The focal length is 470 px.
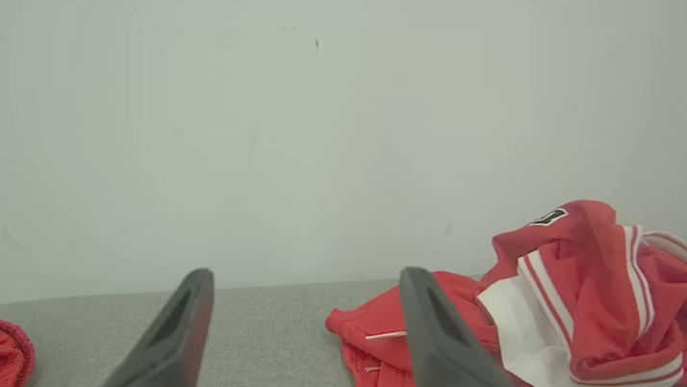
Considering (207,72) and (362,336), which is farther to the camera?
(207,72)

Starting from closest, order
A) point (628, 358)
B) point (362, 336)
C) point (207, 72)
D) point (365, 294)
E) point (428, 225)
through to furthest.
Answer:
point (628, 358), point (362, 336), point (365, 294), point (207, 72), point (428, 225)

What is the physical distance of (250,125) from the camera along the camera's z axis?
0.595 meters

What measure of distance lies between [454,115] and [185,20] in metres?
0.348

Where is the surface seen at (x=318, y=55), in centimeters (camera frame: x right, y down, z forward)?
(-3.1, -16.3, 59.3)

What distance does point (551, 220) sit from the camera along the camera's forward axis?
0.362 meters

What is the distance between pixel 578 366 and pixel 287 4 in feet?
1.595

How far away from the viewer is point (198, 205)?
1.978ft

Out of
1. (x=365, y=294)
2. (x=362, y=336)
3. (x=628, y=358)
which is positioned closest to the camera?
(x=628, y=358)

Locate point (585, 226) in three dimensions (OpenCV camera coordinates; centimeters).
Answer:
(16.5, 2.4, 33.1)

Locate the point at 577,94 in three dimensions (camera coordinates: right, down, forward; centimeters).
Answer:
(30.3, -12.5, 65.5)

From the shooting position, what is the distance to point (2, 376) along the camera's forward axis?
0.275 meters

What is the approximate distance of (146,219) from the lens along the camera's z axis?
0.595m

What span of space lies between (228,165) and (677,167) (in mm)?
627

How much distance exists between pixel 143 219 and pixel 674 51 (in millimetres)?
726

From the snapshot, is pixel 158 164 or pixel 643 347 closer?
pixel 643 347

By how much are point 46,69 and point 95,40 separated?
2.71 inches

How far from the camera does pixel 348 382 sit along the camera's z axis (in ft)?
1.036

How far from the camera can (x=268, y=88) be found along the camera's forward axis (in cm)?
59.0

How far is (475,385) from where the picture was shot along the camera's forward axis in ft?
0.245

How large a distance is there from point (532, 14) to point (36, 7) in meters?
0.584

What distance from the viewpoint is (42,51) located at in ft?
1.766

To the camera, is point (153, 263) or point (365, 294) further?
point (153, 263)
